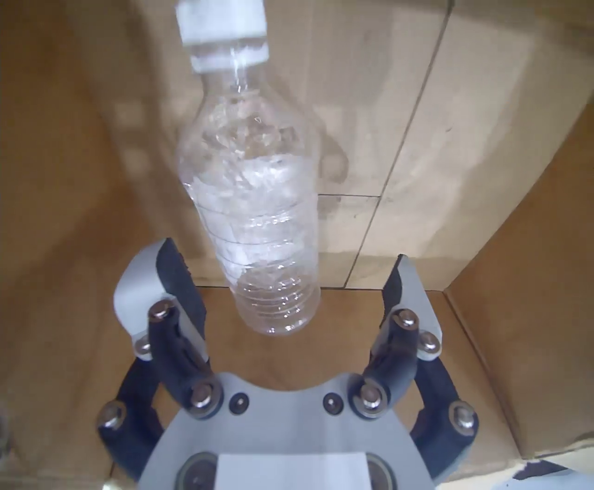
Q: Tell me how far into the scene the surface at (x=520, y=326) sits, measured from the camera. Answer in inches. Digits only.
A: 6.1
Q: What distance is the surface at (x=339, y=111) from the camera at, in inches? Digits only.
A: 4.8
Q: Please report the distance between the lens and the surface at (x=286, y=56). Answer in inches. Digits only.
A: 4.1
